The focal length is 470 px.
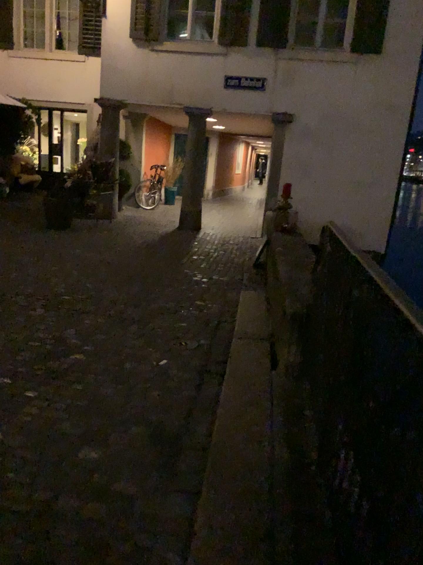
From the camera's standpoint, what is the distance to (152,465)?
2129 millimetres

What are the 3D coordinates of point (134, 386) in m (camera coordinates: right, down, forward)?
(-0.47, 0.68, 2.88)

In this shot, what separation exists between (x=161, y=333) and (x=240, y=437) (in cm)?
163

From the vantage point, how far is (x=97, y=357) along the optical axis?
3.20 meters

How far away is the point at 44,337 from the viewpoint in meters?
3.39

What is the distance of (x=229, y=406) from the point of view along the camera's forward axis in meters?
2.61

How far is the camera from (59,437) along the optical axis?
225 cm

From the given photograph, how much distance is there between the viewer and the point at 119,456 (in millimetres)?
2154

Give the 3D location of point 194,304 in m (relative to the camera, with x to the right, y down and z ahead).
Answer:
(-0.17, 0.28, 4.64)

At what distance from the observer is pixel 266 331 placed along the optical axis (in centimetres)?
385

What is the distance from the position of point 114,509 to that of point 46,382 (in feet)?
3.80

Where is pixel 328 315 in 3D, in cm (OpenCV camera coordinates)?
(60, 20, 236)

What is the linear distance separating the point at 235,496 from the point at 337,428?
498 mm

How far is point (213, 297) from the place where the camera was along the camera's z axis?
4930 millimetres

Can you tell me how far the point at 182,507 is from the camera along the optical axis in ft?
6.21

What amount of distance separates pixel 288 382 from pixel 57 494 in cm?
156
